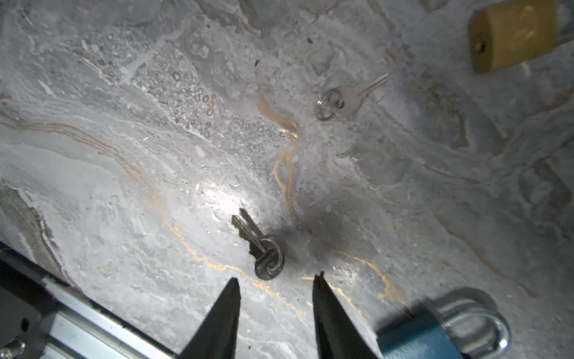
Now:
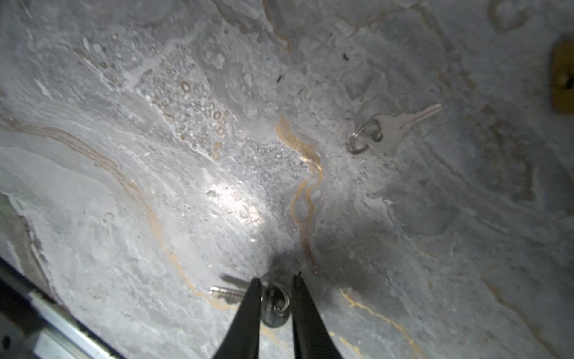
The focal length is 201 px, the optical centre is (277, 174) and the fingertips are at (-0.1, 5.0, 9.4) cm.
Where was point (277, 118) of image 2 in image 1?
[257, 97]
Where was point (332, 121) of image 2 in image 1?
[303, 95]
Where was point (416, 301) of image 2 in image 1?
[384, 242]
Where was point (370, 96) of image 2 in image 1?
[332, 72]
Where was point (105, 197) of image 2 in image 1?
[109, 182]
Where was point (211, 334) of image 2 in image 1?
[213, 295]
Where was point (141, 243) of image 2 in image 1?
[146, 219]
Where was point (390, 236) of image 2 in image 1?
[358, 188]
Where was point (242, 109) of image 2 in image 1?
[227, 91]
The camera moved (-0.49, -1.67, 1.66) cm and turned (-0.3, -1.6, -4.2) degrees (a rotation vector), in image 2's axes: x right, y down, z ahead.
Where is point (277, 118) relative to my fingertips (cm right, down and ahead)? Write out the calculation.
In image 1: (257, 97)
Lens distortion: small
Corrected for the turn = (257, 97) rotated by (0.3, 1.6, 4.2) degrees = (268, 95)
Shift in y = 95 - 118 = -23 px
Pixels from centre = 95 - 174 = -79 px
Depth = (focal length * move down - pixels from centre * move ahead) / shift = (201 * (-1.67) - (-79) * 1.66) / (-23) = (-335.67 - (-131.14)) / (-23) = -204.53 / (-23) = 8.9 cm
Right of the camera ≈ 0.0 cm
Down from the camera ≈ -2.3 cm
From the fingertips = (right, down, depth) - fingertips = (0.0, -2.3, 8.9) - (-0.1, 5.0, 9.4) = (0.1, -7.3, -0.5) cm
Between the fingers? no
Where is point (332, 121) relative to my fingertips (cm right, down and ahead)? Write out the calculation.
In image 1: (303, 95)
Lens distortion: small, but non-square pixels can throw off triangulation
Depth ≈ 9.1 cm
Right of the camera ≈ 2.5 cm
Down from the camera ≈ -2.2 cm
From the fingertips = (right, down, depth) - fingertips = (2.5, -2.2, 9.1) - (-0.1, 5.0, 9.4) = (2.6, -7.2, -0.3) cm
Between the fingers? no
